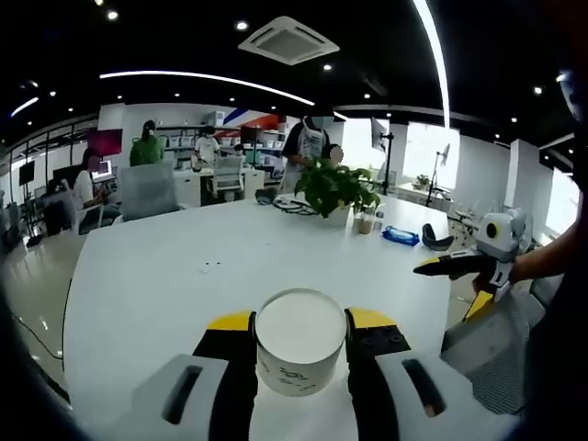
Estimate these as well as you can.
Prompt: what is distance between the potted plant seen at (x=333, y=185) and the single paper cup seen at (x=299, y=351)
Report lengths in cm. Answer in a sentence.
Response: It's about 72.0 cm.

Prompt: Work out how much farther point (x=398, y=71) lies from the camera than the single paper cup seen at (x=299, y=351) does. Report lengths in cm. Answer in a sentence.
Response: The gap is 237.7 cm.

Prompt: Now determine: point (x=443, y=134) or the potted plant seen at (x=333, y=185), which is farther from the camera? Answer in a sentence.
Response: My answer is point (x=443, y=134).

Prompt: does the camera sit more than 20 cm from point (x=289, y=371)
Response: no

